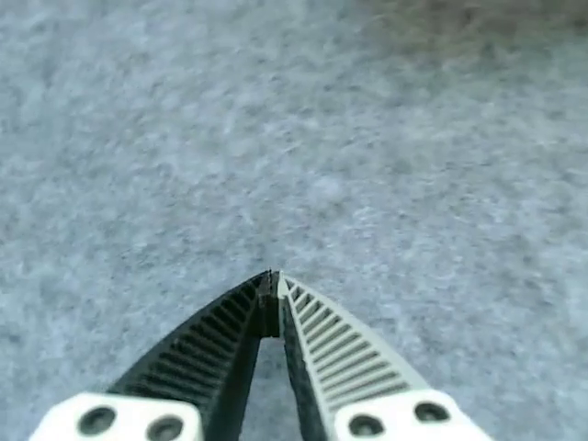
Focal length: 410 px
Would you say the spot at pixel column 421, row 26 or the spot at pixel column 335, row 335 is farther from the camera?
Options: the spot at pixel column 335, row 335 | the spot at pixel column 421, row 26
the spot at pixel column 421, row 26
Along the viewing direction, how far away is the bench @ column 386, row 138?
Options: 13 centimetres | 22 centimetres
13 centimetres
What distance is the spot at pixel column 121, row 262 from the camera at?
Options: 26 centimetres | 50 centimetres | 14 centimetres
14 centimetres
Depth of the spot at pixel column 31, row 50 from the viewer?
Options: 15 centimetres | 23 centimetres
15 centimetres
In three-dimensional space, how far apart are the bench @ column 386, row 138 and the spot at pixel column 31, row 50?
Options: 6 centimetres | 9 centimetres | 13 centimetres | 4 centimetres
13 centimetres
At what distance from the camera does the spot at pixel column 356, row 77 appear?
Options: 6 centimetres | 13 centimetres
13 centimetres
